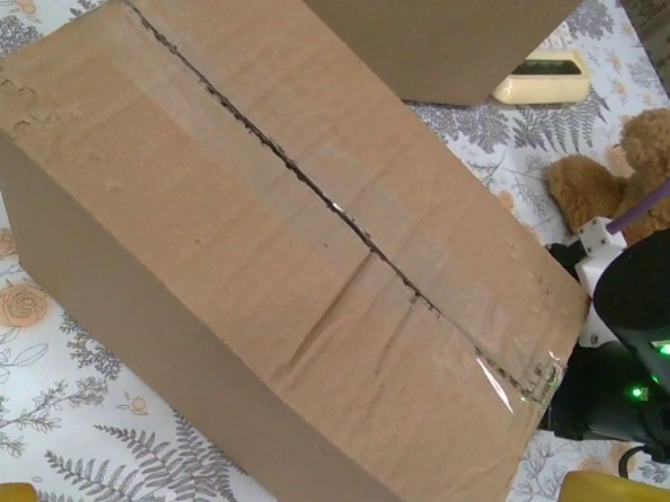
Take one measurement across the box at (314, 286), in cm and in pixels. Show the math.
Physical size ≈ 22.7 cm
Opposite edges: (59, 30), (509, 481)
Size in the image = √((509 - 59)² + (481 - 30)²) = 637 px
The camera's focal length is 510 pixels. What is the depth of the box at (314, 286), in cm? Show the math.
Depth = focal length · physical size / size in the image = 510 · 22.7 / 637 = 18.2 cm
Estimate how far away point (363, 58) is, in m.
0.375
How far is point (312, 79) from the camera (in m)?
0.208
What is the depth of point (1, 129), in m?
0.158
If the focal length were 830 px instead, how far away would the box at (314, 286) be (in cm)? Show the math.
Depth = focal length · physical size / size in the image = 830 · 22.7 / 637 = 29.6 cm
